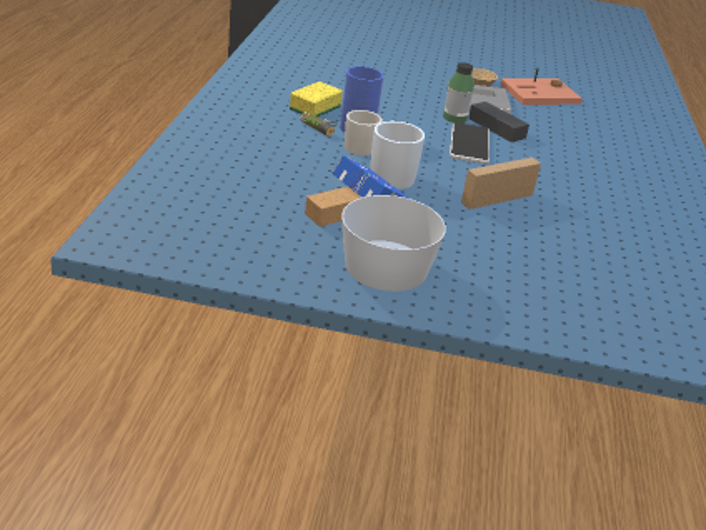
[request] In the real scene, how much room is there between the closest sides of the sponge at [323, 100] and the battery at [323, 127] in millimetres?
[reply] 11
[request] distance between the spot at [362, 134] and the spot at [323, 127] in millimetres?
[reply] 95
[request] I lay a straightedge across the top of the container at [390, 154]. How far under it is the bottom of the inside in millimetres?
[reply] 82
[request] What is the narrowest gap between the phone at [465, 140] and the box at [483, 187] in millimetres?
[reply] 98
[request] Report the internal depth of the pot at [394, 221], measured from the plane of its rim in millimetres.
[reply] 69
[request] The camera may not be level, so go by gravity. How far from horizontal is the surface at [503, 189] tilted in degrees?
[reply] 90
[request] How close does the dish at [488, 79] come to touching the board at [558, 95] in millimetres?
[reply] 19
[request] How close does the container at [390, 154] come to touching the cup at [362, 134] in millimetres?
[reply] 41
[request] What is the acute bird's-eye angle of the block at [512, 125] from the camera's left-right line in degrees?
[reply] 51
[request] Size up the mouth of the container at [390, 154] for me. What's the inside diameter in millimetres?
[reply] 75
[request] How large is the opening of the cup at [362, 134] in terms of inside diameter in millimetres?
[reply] 55
